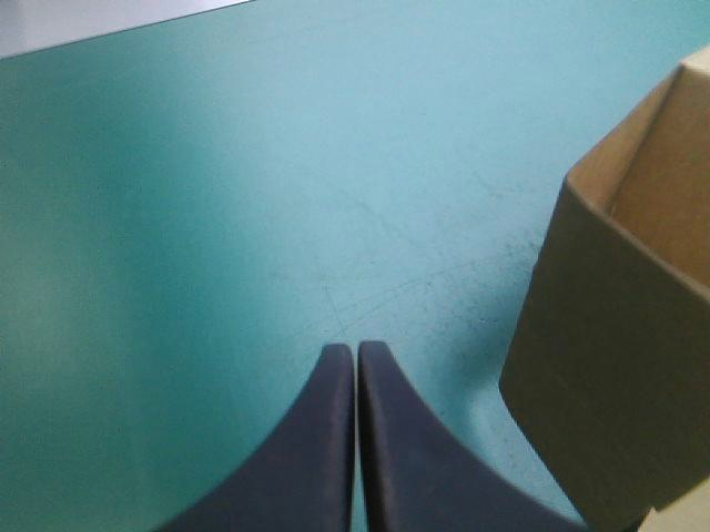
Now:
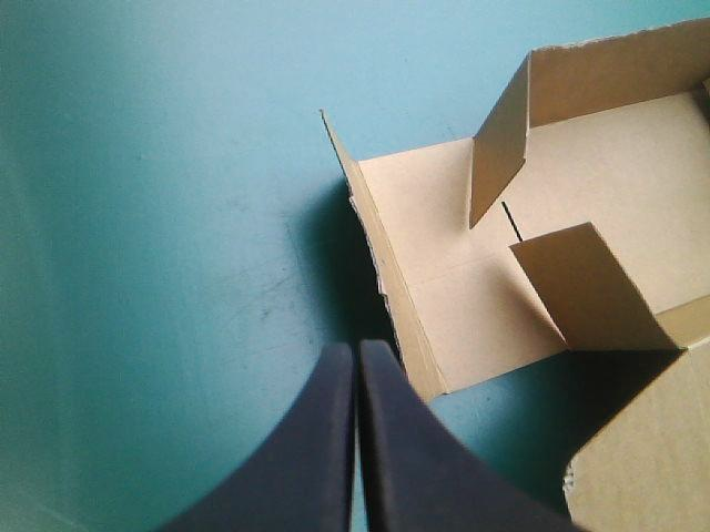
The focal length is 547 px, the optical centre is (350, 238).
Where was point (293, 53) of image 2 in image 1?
[314, 121]
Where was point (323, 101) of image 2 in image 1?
[346, 162]
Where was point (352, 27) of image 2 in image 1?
[368, 86]
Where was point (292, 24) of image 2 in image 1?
[311, 94]
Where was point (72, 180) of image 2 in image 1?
[128, 270]
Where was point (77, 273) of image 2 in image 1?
[137, 355]
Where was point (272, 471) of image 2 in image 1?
on the gripper
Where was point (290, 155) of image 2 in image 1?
[318, 219]
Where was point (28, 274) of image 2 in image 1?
[96, 360]
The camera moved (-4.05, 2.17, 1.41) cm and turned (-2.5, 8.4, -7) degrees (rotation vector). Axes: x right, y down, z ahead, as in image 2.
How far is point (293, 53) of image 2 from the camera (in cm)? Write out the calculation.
Match in image 1: (314, 121)
Lens distortion: small
Corrected for the turn = (314, 121) rotated by (2.5, -8.4, 7) degrees = (248, 85)
Parallax in x = 248 - 293 = -45 px
Pixels from centre = 248 - 350 = -102 px
Depth = (focal length · move right - pixels from centre · move ahead) / parallax = (547 · (-4.05) - (-102) · 1.41) / (-45) = (-2215.35 - (-143.82)) / (-45) = -2071.53 / (-45) = 46.0 cm
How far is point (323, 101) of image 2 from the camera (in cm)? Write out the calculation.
Match in image 1: (346, 162)
Lens distortion: small
Corrected for the turn = (346, 162) rotated by (2.5, -8.4, 7) degrees = (276, 132)
Parallax in x = 276 - 323 = -47 px
Pixels from centre = 276 - 350 = -74 px
Depth = (focal length · move right - pixels from centre · move ahead) / parallax = (547 · (-4.05) - (-74) · 1.41) / (-47) = (-2215.35 - (-104.34)) / (-47) = -2111.01 / (-47) = 44.9 cm
